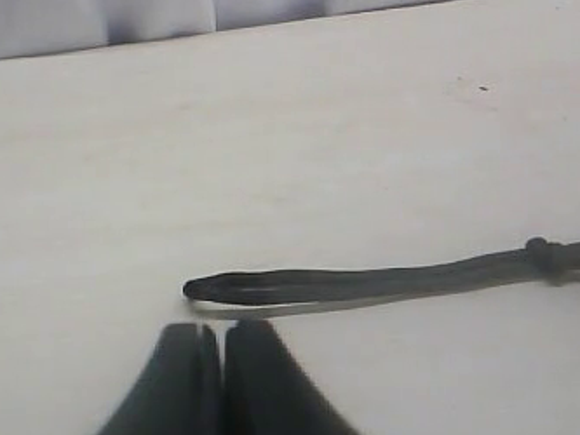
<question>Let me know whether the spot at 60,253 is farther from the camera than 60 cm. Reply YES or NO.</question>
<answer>NO</answer>
